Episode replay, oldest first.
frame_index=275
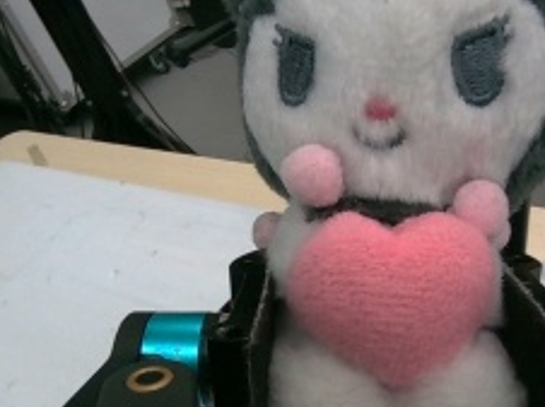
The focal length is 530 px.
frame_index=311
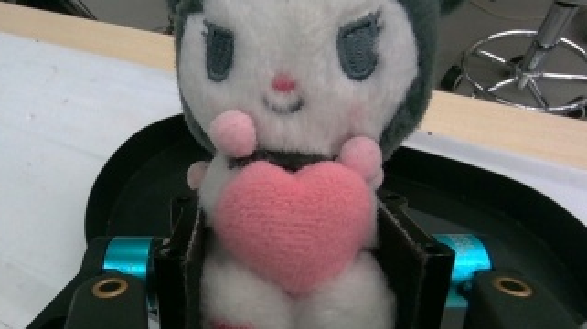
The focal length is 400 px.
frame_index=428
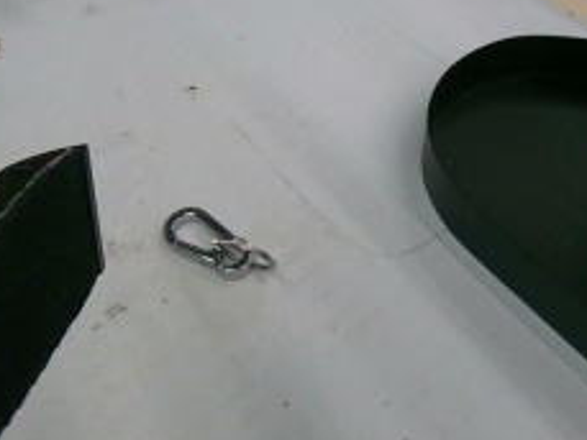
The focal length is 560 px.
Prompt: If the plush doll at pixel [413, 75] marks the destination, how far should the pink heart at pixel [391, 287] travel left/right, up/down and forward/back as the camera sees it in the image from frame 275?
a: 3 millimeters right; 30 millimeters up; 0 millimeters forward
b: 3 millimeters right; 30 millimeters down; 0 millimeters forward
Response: a

